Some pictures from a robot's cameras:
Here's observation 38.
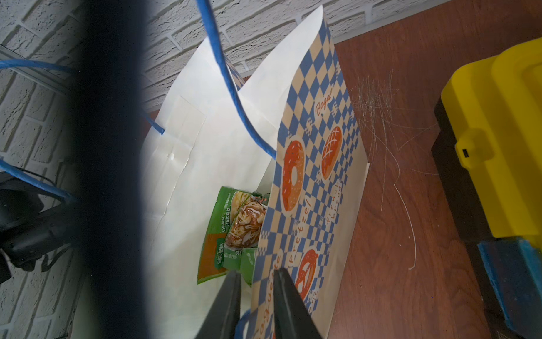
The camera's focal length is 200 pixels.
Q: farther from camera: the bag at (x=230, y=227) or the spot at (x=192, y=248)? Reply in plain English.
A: Probably the bag at (x=230, y=227).
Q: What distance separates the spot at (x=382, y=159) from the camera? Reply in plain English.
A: Depth: 342 mm.
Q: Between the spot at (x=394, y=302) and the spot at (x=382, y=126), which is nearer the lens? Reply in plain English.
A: the spot at (x=394, y=302)
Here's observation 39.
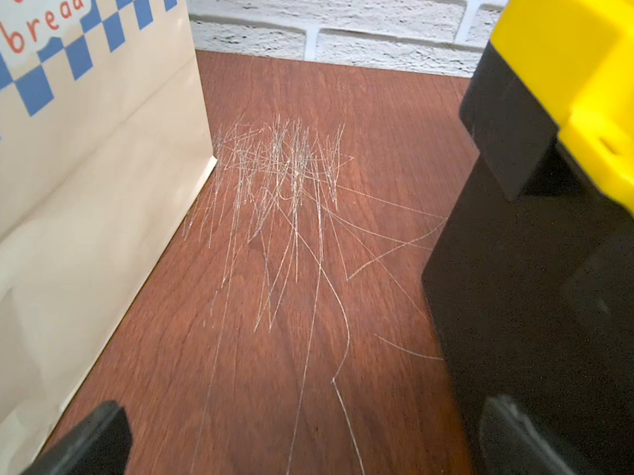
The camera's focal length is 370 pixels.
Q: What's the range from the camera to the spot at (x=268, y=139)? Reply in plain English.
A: 291 mm or so.
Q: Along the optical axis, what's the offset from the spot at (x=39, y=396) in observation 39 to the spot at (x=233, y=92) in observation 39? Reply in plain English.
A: The spot at (x=233, y=92) in observation 39 is farther by 181 mm.
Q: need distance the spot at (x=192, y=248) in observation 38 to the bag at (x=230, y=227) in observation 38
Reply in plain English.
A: Just about 64 mm.
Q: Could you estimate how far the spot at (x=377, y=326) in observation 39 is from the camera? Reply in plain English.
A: Approximately 199 mm.
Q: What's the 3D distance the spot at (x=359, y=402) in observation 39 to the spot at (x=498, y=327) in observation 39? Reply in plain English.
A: About 69 mm, straight-line.
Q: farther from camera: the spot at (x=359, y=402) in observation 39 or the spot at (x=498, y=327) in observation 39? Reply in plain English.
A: The spot at (x=359, y=402) in observation 39 is more distant.
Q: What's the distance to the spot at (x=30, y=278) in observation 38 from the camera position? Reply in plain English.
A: Close to 536 mm.
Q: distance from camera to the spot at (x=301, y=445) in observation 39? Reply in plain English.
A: The depth is 161 mm.
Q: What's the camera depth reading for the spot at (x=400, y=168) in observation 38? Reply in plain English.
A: Around 328 mm.
